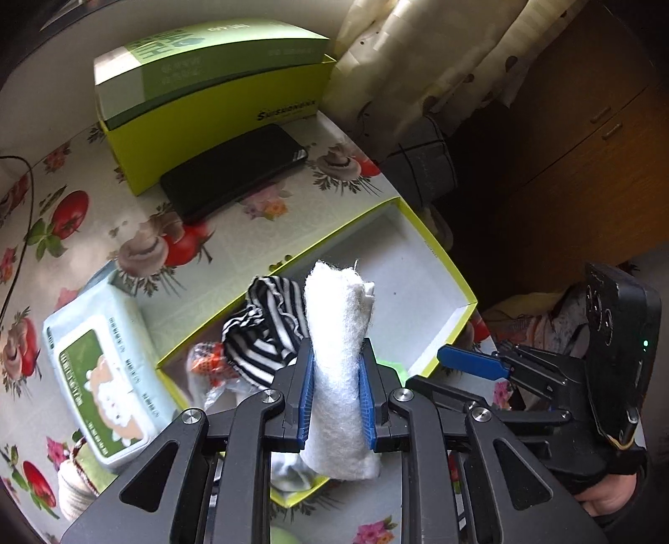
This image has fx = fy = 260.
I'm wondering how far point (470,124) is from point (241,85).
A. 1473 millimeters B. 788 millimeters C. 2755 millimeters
B
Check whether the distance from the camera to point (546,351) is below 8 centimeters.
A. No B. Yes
A
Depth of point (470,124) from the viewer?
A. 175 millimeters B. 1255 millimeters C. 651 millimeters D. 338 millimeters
C
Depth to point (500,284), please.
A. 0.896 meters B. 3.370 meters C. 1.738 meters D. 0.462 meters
A
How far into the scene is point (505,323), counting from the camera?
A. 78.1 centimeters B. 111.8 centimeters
A
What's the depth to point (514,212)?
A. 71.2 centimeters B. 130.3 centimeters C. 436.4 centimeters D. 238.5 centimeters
A
